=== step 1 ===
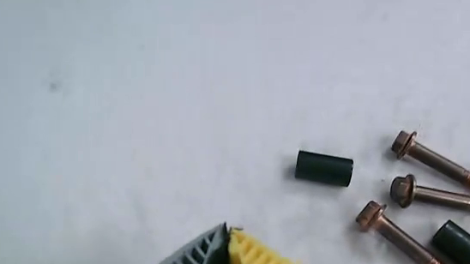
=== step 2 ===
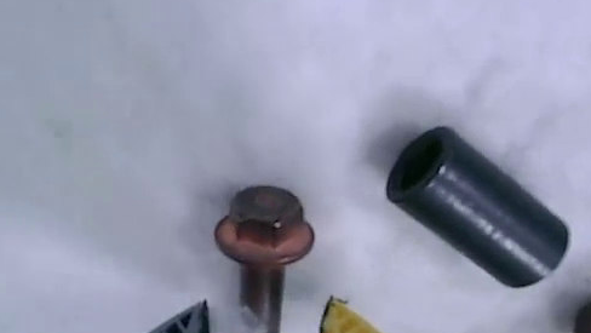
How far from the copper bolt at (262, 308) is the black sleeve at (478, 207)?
Approx. 4.8cm
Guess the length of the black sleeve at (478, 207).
Approx. 3.6cm
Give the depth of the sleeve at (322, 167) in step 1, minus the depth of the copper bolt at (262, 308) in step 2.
9.8cm
